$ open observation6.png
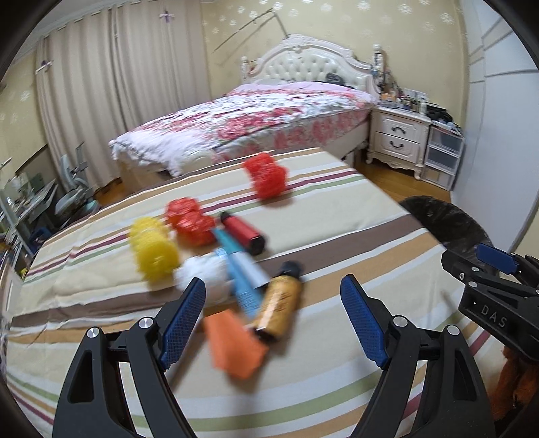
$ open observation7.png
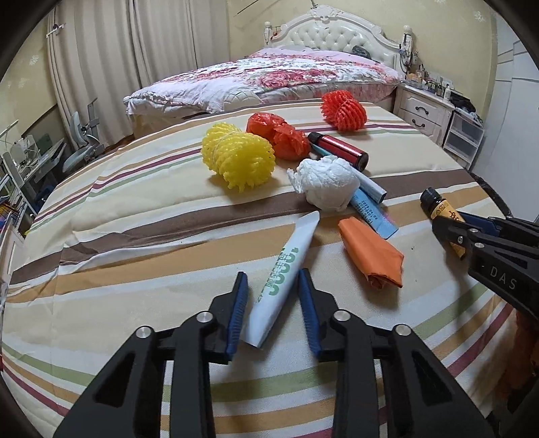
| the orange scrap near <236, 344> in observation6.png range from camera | 13.3cm |
